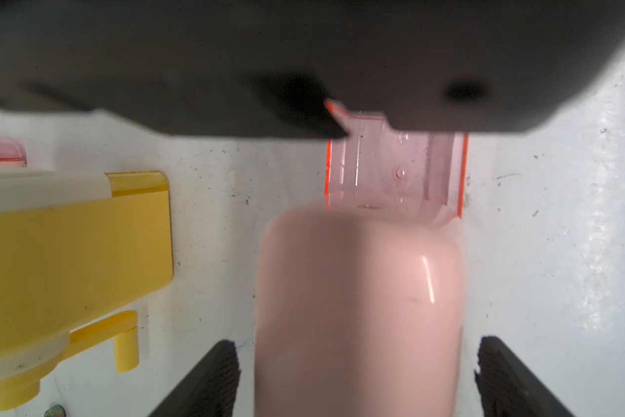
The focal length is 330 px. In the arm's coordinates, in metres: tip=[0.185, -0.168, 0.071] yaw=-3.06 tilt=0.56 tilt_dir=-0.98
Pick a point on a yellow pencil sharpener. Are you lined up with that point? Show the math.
Yellow pencil sharpener: pixel (33, 249)
Where the gripper would land: (339, 350)
Offset right in the picture ≈ -0.120 m
Offset up in the picture ≈ 0.021 m
Picture right, in the arm's axes = (cos(yaw), sin(yaw)) = (cos(-3.06), sin(-3.06)) = (-0.997, -0.082)
Picture up, in the arm's axes = (-sin(yaw), cos(yaw)) = (0.082, -0.997)
Move = offset right · picture right + offset up · picture up = -0.120 · (-0.997, -0.082) + 0.021 · (0.082, -0.997) = (0.121, -0.011) m
New position = tip + move = (0.185, -0.168) + (0.121, -0.011) = (0.306, -0.179) m
Length of the move = √(0.121² + (-0.011)²) = 0.121 m
Lined up (within 0.02 m)? 0.121 ≥ 0.02, so no
